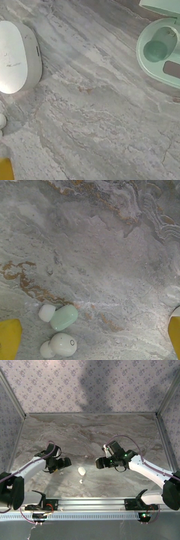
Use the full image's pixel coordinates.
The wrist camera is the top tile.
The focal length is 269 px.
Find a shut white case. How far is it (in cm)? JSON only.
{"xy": [12, 57], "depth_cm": 20.8}
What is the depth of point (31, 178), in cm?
23.7
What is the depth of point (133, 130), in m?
0.198
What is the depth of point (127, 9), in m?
0.198
